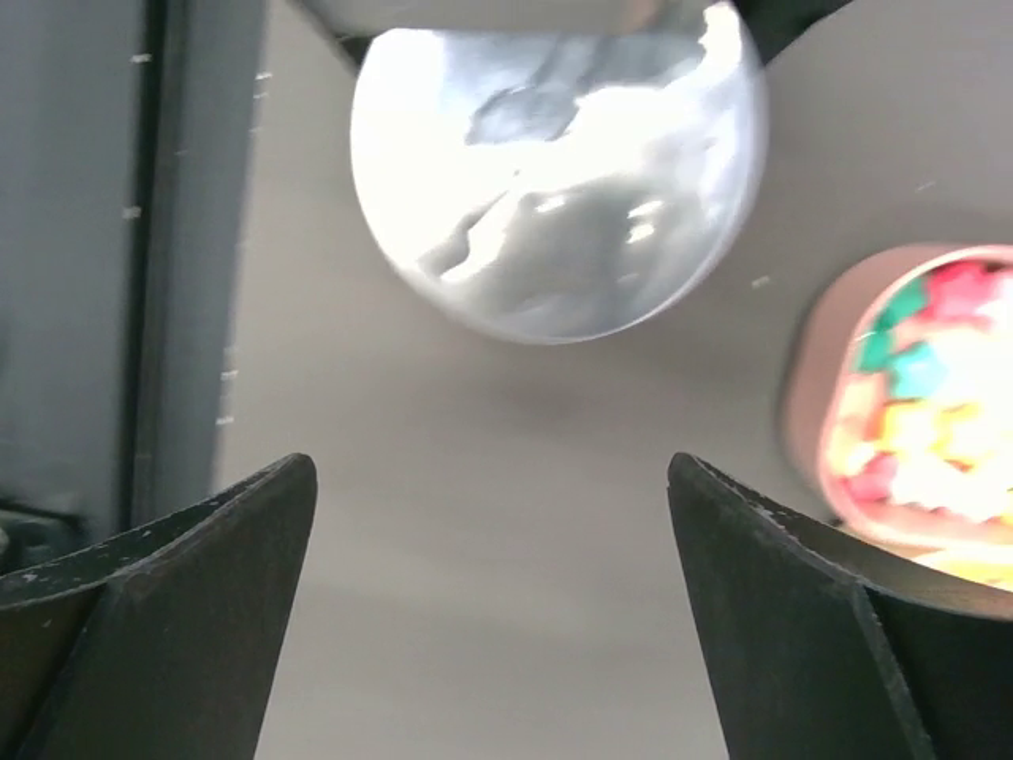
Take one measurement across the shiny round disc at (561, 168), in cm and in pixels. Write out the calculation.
Physical size ≈ 6.2 cm
Edge pixels: (550, 36), (576, 338)
Size in pixels = √((576 - 550)² + (338 - 36)²) = 303 px
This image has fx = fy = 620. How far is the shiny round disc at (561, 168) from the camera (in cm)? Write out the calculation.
Depth = focal length × physical size / size in pixels = 620 × 6.2 / 303 = 12.7 cm
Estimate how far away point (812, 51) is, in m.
0.21
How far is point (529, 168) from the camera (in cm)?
13.1
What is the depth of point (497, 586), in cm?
26.8
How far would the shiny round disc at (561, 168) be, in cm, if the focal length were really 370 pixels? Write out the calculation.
Depth = focal length × physical size / size in pixels = 370 × 6.2 / 303 = 7.6 cm
